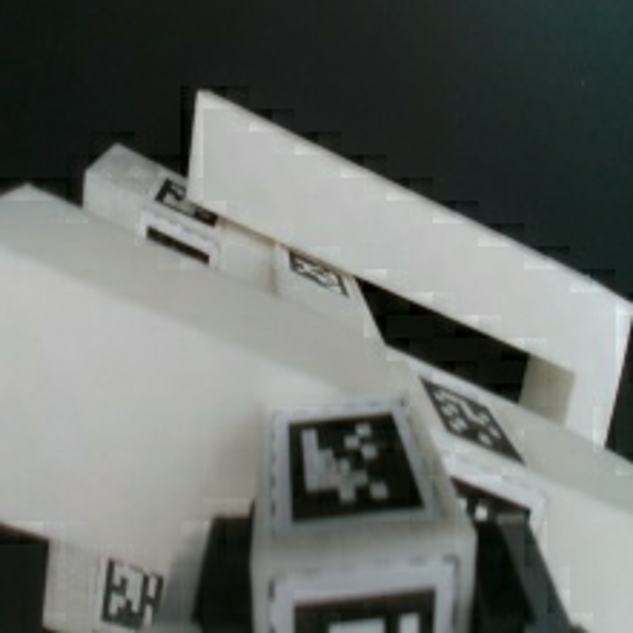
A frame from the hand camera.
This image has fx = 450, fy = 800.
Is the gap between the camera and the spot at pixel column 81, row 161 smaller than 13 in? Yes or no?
yes

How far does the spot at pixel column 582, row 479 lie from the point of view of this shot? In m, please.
The spot at pixel column 582, row 479 sits about 0.110 m away.

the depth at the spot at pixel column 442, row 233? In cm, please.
Somewhere near 16.2 cm.

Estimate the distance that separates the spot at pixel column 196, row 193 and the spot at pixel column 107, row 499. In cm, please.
They're about 7.3 cm apart.

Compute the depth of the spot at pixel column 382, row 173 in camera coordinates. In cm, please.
It's 18.6 cm away.

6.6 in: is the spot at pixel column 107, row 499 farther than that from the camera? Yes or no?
no

